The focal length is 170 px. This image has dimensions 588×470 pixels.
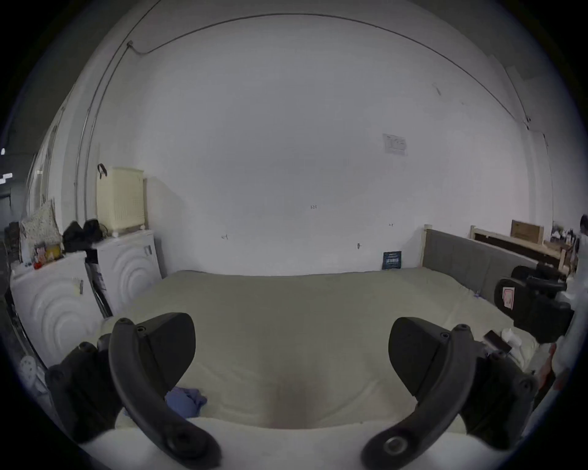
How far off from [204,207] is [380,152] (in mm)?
1373

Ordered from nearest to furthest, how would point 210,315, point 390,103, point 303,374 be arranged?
point 303,374, point 210,315, point 390,103

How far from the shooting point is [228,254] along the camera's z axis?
1.218m

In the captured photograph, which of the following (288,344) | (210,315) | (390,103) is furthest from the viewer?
(390,103)

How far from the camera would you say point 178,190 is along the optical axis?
3.697 ft

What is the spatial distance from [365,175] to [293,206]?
0.566m

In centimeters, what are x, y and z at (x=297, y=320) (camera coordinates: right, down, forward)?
(1.2, 35.9, 68.2)

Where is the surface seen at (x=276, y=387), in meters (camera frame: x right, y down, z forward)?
(-0.050, 0.419, 0.358)

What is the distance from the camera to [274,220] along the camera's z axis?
118.0cm

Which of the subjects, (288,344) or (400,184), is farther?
(400,184)

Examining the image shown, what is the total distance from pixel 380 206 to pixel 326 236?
0.465m

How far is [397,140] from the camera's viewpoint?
1076 millimetres

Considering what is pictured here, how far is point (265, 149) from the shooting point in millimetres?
1093

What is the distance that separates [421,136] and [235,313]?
1.845 metres

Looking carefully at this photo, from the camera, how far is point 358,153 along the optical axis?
3.617 feet

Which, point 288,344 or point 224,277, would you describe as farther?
point 224,277

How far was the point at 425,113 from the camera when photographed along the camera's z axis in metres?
1.007

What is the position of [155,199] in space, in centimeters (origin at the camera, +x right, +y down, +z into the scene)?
(-116.8, -30.8, 113.0)

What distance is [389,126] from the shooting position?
3.456ft

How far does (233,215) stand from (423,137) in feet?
5.557

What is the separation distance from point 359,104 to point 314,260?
1256mm

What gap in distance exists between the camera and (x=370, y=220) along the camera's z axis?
1.188 m
